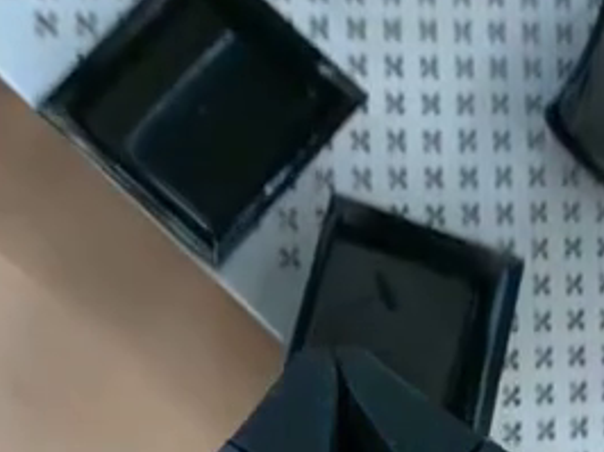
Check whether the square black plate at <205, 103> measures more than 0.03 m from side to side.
yes

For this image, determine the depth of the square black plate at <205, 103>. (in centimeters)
20.4

